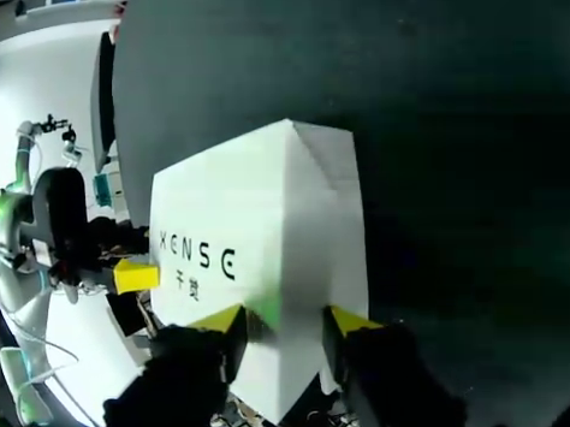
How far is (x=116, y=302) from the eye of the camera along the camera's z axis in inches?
58.49

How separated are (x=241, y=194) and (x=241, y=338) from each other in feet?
0.204

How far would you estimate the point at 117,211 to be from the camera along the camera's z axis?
7.399 feet

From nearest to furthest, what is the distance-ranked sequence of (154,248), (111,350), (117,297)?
(154,248), (117,297), (111,350)

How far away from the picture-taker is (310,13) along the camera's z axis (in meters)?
0.110

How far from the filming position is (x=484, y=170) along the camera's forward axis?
0.078m

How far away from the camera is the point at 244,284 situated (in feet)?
0.346

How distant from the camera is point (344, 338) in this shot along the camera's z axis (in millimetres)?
77

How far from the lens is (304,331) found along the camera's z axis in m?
0.097

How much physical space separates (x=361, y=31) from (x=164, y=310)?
246mm

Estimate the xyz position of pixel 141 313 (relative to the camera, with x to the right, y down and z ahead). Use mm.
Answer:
(-1091, 767, 1591)

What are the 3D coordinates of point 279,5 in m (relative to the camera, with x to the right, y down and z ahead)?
(-0.003, -0.134, 0.122)

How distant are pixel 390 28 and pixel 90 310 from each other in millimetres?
3471

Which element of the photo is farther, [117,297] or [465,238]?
[117,297]

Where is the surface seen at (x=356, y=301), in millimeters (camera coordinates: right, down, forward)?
(38, 46, 123)

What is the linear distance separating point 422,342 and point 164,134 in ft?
1.143

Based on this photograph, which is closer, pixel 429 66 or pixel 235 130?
pixel 429 66

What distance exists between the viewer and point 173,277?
0.547 ft

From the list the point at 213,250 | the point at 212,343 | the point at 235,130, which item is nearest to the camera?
the point at 212,343

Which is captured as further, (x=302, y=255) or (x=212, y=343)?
(x=302, y=255)

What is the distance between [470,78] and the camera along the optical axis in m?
0.070

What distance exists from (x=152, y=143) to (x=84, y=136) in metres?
2.863

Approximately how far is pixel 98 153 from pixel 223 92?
5.011 ft
